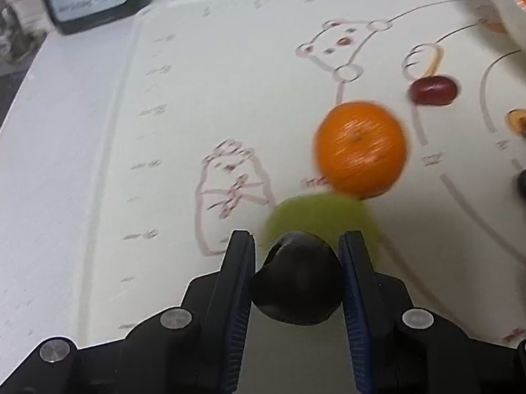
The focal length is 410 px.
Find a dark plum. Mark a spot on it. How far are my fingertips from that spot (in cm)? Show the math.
Where the fingertips would meet: pixel (295, 245), depth ≈ 13.1 cm
Dark plum: pixel (297, 278), depth ≈ 10.1 cm
Ahead = object depth - fingertip depth = 10.1 - 13.1 = -3.0 cm
Right of the fingertips ≈ 0.1 cm
Down from the fingertips ≈ 0.1 cm
Distance = sqrt(ahead^2 + right^2 + down^2) = sqrt((-3.0)^2 + 0.1^2 + 0.1^2) = 3.0 cm
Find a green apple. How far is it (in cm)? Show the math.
Position in the image: (316, 214)
Edges: (267, 219), (379, 228)
Span in pixels = sqrt((379 - 267)^2 + (228 - 219)^2) = 112 px
Real span ≈ 4.4 cm
Depth = focal length * real span / span in pixels = 410 * 4.4 / 112 = 16.1 cm
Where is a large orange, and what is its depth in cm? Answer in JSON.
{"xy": [361, 147], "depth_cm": 18.9}
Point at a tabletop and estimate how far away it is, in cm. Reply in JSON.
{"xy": [55, 154], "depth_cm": 24.4}
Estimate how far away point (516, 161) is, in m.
0.22
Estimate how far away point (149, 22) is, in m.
0.37
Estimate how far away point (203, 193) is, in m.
0.22
